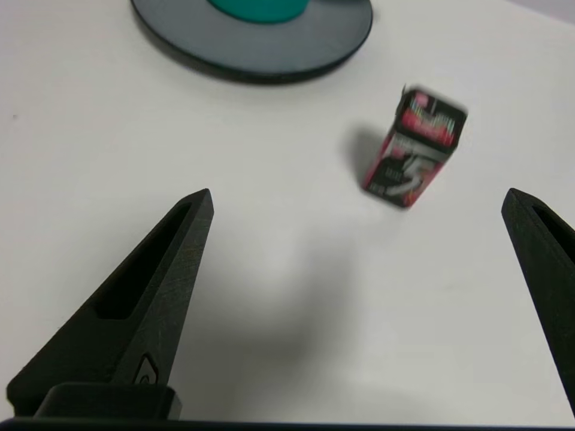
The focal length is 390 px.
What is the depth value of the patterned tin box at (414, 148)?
233 mm
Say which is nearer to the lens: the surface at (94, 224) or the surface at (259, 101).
The surface at (94, 224)
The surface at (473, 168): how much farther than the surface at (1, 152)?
52 mm
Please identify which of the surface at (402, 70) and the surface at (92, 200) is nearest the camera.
The surface at (92, 200)
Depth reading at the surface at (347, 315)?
237 mm
